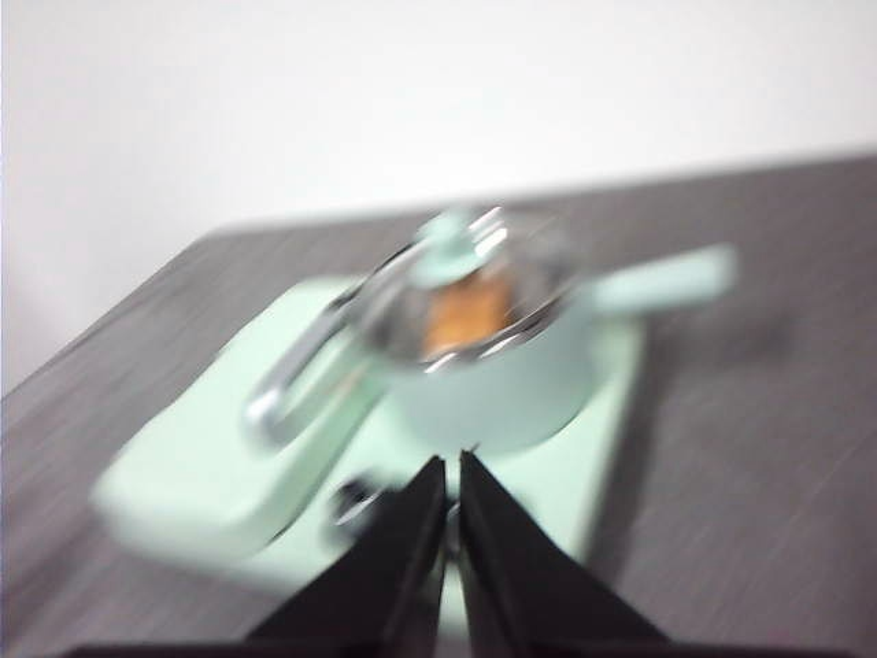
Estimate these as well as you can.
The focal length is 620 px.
Q: Tell me the distance between the camera and the lid seen at 480,284. (in inches)
A: 16.0
Q: Determine the length of the lid seen at 480,284. (in inches)
A: 5.9
